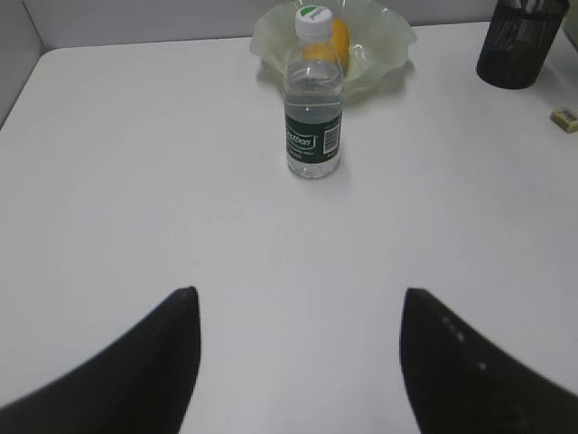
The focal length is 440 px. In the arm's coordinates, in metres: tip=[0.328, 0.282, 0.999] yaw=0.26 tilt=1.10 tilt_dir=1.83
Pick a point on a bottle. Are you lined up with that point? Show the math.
Bottle: at (312, 108)
Spot straight below the gripper: below the image
Gap right in the image ≈ 0.017 m
Gap up in the image ≈ 0.289 m
Image right, in the arm's axes = (cos(yaw), sin(yaw)) = (cos(0.26), sin(0.26)) = (0.966, 0.257)
Image up, in the arm's axes = (-sin(yaw), cos(yaw)) = (-0.257, 0.966)
Move = gap right · image right + gap up · image up = 0.017 · (0.966, 0.257) + 0.289 · (-0.257, 0.966) = (-0.058, 0.284) m
Target = tip + move = (0.328, 0.282) + (-0.058, 0.284) = (0.270, 0.566) m
Length of the move = √((-0.058)² + 0.284²) = 0.290 m
Lined up (within 0.02 m)? 0.290 ≥ 0.02, so no
